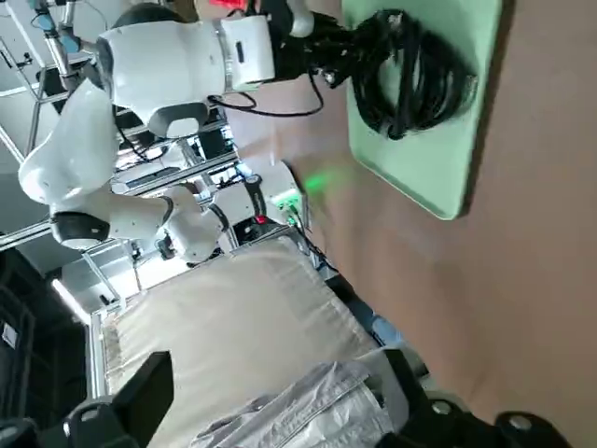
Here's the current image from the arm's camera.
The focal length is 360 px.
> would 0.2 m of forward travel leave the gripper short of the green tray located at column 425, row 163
yes
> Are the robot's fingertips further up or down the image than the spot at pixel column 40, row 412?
up
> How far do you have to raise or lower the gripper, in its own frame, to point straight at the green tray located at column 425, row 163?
up by 0.101 m
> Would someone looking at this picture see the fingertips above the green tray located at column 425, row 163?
no
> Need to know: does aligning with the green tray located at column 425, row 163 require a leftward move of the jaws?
no
